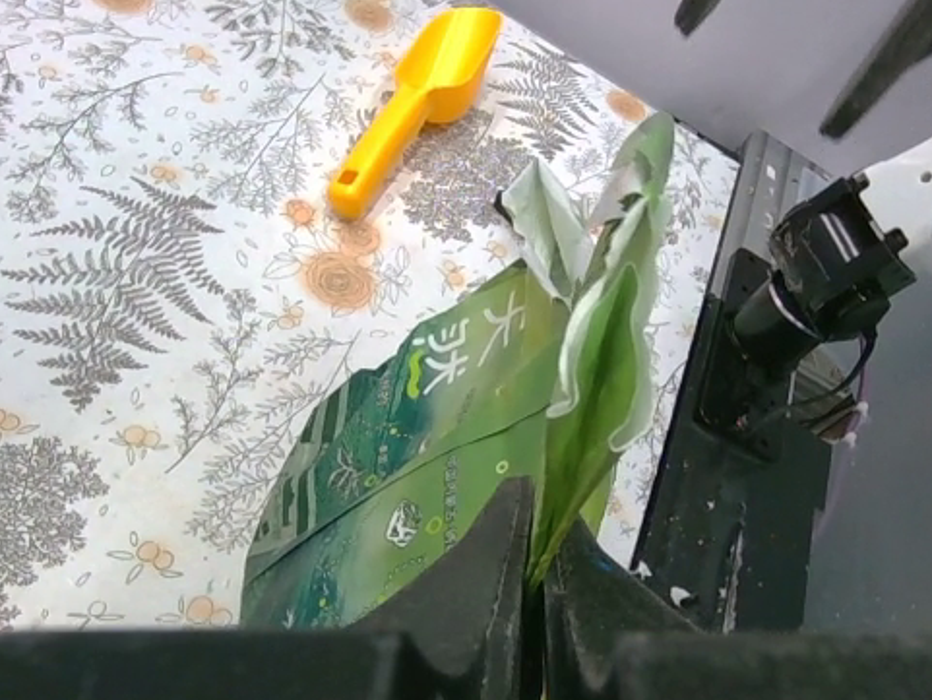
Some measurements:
Along where the gripper points, the separation between its tips and the scoop is 16.1 in.
To center on the scoop, the arm must translate left.
